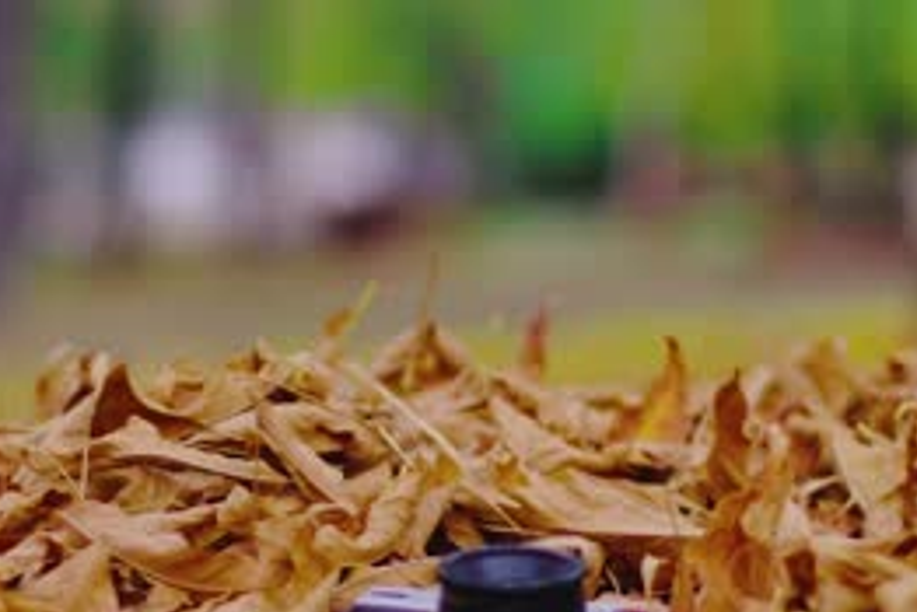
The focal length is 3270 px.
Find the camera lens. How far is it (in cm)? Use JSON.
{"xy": [512, 592], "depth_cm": 107.4}
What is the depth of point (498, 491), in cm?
124.1
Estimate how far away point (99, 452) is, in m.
1.26
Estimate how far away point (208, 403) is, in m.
1.29
